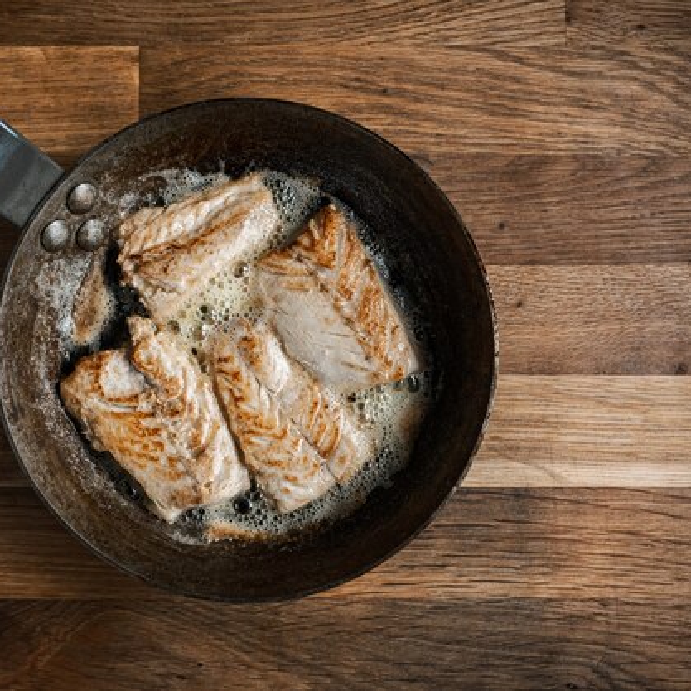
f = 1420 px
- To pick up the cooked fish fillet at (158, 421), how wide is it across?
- About 6.2 cm.
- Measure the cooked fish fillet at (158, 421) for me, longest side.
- About 9.8 cm.
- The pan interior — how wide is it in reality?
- About 25.4 cm.
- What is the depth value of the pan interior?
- About 75.2 cm.
